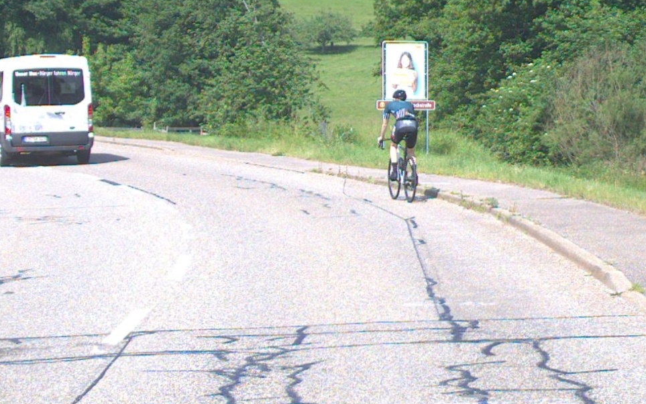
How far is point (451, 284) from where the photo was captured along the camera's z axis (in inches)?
747

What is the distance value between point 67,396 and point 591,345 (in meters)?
3.40

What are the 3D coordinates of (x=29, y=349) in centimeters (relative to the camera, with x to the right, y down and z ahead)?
(-194, 96, 1529)

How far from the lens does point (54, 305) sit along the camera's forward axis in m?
18.5

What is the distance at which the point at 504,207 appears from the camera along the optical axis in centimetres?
3041

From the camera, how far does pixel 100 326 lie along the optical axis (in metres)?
16.5

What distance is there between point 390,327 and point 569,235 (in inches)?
323

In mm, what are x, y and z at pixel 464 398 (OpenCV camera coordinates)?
(730, 1008, 11865)

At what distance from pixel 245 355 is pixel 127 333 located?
6.46 ft

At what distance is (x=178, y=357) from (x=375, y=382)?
2082 millimetres

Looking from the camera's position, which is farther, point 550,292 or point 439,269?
point 439,269

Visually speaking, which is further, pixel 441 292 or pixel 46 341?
pixel 441 292

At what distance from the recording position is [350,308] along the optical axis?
56.0 ft

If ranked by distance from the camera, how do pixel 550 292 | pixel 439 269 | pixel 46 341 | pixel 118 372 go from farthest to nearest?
pixel 439 269, pixel 550 292, pixel 46 341, pixel 118 372

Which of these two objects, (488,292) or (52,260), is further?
(52,260)

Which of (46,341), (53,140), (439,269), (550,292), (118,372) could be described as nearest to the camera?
(118,372)

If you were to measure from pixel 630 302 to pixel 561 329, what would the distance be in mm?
1847

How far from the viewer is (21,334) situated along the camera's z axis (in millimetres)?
16259

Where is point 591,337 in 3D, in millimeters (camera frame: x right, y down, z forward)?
(1714, 860, 14626)

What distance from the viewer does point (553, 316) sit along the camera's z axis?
16.1m

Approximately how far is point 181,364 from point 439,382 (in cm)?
204

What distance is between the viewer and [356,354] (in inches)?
555

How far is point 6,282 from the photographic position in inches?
818
